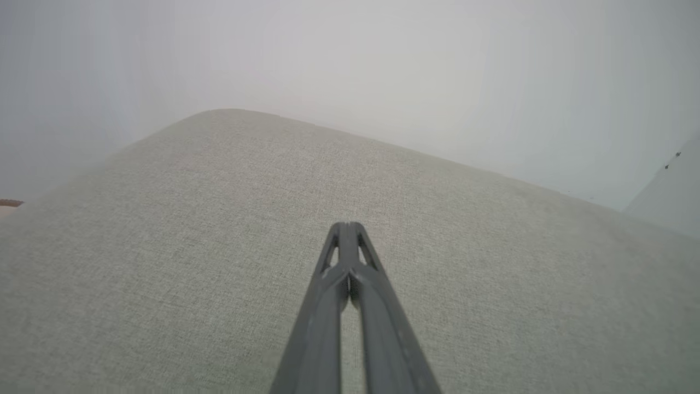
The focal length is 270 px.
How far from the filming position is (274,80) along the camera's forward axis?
2.127 ft

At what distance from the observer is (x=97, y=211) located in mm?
248

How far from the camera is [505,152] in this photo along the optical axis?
0.664 meters

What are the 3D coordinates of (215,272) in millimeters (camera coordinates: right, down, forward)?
(-104, 67, 215)

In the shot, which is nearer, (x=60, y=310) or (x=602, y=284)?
(x=60, y=310)

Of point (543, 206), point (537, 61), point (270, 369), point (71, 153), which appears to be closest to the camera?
point (270, 369)

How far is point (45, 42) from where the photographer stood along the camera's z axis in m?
0.579

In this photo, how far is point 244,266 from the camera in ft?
0.731

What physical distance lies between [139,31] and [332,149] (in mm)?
604

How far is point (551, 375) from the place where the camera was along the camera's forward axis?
19.8 centimetres

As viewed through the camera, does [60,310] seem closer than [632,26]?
Yes

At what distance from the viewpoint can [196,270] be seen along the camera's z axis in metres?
0.213

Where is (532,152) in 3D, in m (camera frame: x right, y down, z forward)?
(0.456, -0.087, 0.657)

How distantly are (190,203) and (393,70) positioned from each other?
0.502m

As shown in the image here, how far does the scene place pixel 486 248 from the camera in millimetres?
287

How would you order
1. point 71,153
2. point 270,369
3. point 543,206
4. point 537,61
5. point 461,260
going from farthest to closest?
point 71,153 → point 537,61 → point 543,206 → point 461,260 → point 270,369

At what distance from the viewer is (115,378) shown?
0.504ft

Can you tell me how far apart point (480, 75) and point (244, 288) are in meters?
0.611

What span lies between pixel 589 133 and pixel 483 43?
0.339 m

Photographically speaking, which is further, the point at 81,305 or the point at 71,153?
the point at 71,153

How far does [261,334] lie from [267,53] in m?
0.606

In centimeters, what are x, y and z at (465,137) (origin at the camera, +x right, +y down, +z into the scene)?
(28.8, -12.4, 65.7)

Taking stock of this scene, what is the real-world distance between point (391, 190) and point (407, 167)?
8.9cm
